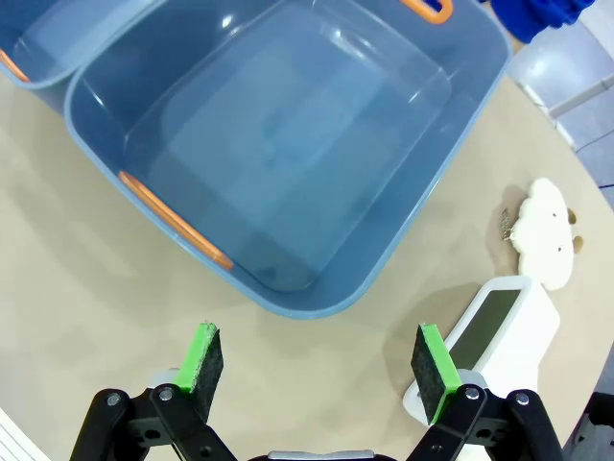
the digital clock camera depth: 215 mm.
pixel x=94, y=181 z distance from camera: 239 mm.
